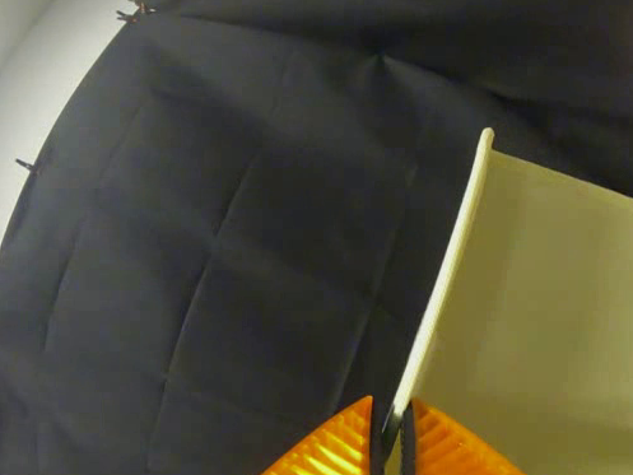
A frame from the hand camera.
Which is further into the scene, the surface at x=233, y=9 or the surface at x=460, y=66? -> That's the surface at x=233, y=9.
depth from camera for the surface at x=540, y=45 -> The surface at x=540, y=45 sits about 60.1 centimetres away.
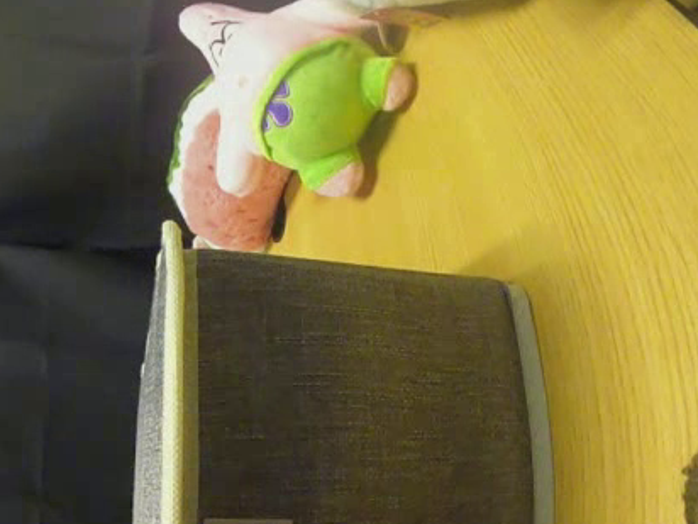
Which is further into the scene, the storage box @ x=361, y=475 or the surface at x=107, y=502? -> That's the surface at x=107, y=502.
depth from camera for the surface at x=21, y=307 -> The surface at x=21, y=307 sits about 100.0 centimetres away.
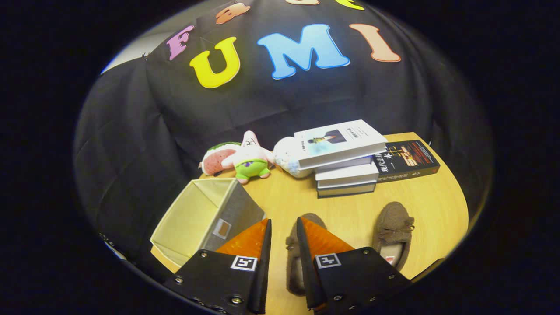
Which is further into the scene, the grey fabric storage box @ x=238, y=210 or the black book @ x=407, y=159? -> That's the black book.
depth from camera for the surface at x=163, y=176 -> The surface at x=163, y=176 sits about 78.3 centimetres away.
